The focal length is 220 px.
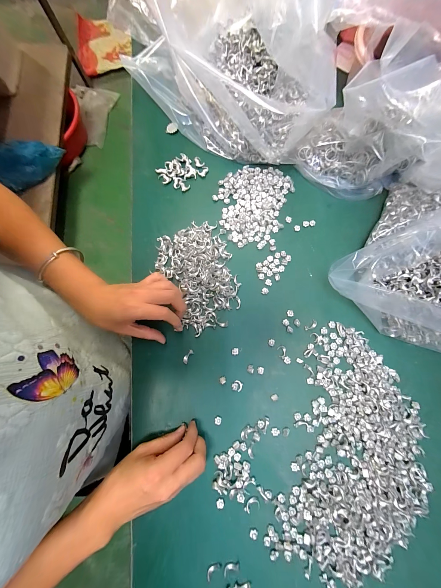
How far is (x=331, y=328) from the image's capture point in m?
0.33

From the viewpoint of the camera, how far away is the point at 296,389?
0.31 metres

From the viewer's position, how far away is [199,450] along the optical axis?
0.27 metres

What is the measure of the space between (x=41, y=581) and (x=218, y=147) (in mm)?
586

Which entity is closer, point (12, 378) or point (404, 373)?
point (12, 378)

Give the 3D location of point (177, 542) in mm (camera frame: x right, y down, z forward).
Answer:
(-53, 308, 277)

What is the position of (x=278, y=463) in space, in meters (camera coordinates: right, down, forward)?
(0.077, 0.222, 0.294)

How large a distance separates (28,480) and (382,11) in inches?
25.10

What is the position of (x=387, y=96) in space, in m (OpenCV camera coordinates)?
(0.166, -0.196, 0.223)

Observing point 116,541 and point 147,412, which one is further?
point 116,541

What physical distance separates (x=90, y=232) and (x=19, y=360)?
3.703ft

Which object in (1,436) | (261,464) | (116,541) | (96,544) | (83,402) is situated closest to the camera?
(1,436)

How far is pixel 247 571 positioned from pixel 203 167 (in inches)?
22.10

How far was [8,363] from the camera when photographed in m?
0.15

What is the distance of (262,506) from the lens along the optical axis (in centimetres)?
28.2

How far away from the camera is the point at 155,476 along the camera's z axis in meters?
0.23

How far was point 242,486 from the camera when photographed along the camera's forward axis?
11.25 inches

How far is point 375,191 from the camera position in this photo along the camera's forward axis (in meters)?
0.35

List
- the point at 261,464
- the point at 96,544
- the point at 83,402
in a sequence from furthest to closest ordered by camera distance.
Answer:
the point at 261,464 → the point at 96,544 → the point at 83,402

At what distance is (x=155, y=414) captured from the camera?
305mm

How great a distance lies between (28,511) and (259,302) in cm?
29.7

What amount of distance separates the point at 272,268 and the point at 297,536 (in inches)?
13.54

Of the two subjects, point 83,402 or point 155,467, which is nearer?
point 83,402
